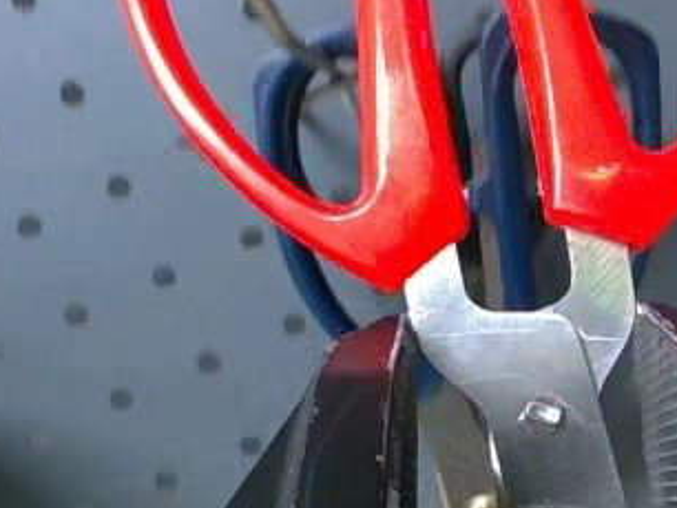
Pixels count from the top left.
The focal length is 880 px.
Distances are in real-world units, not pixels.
From the spot at pixel (100, 173) to the spot at pixel (337, 394) it is 17.2 centimeters.
From the viewpoint of this photo, the spot at pixel (538, 495) is 9.3 centimeters away.
distance from the spot at pixel (231, 440) to the spot at pixel (620, 138) is roughly 17.6 centimeters
The spot at pixel (231, 440) appears at a camera distance of 24.7 centimeters.
Measured in 3D, the distance from the spot at pixel (655, 383) to the spot at pixel (357, 363) is 3.2 centimeters.
The estimated depth of the spot at pixel (620, 138) from the camera is 9.6 centimeters.
Of the spot at pixel (655, 383) and the spot at pixel (100, 173), the one with the larger depth is the spot at pixel (100, 173).
